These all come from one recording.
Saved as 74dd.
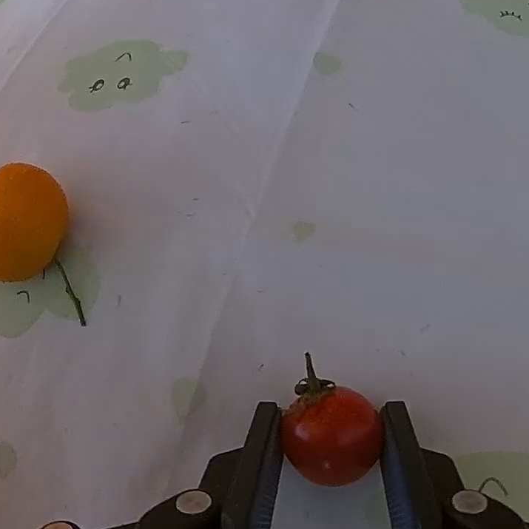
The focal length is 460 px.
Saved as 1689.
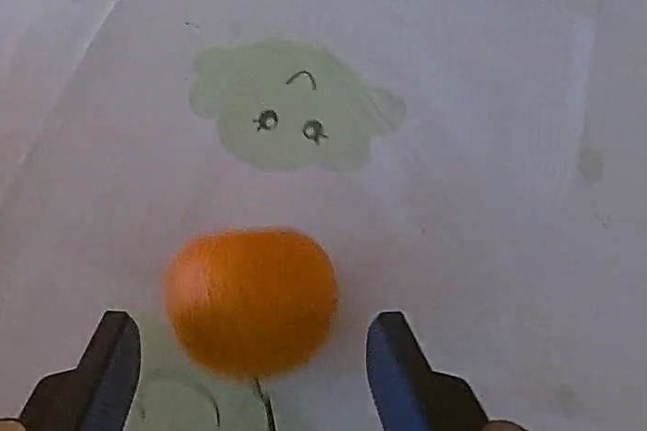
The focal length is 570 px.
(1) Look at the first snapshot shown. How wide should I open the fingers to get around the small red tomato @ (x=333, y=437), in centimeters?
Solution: 2.5 cm
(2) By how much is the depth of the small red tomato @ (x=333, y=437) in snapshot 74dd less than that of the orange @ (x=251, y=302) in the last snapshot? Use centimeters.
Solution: 2.1 cm
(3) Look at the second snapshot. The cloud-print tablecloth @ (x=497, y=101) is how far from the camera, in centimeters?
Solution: 16.7 cm
